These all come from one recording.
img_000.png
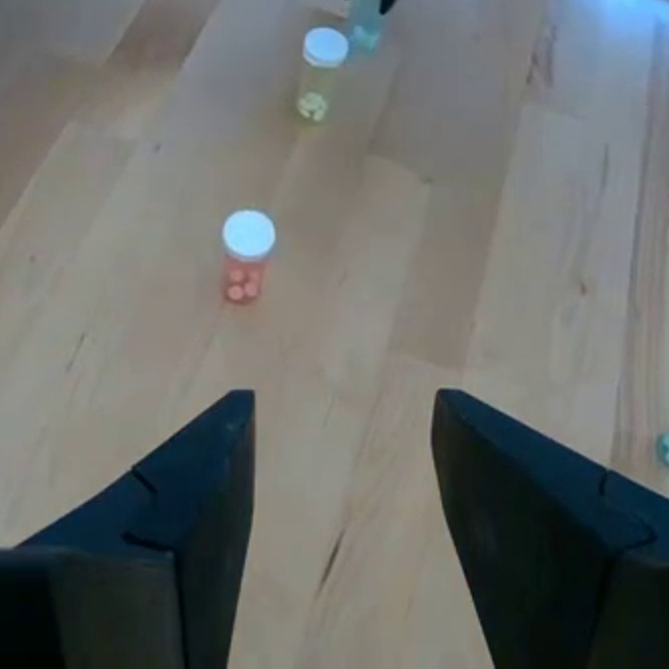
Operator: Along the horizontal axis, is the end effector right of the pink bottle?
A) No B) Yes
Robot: B
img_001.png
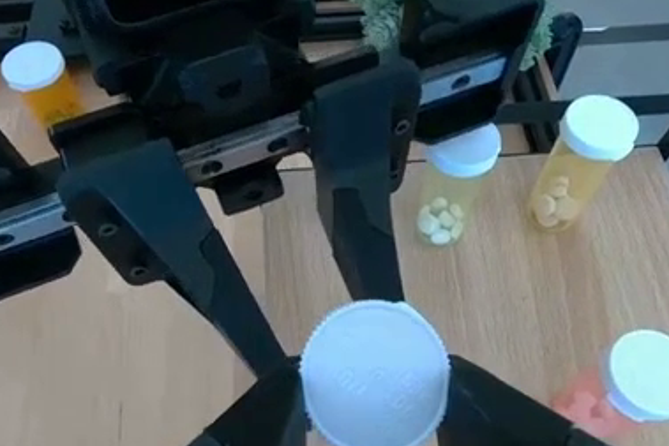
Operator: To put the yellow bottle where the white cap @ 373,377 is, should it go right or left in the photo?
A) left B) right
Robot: A
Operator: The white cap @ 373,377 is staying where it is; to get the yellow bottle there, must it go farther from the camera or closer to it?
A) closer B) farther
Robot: A
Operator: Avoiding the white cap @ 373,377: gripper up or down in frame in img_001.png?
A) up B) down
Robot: B
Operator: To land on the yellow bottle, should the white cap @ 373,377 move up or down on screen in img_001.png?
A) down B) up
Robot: B
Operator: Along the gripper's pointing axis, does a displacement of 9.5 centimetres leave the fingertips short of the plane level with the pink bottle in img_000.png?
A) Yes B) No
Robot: A
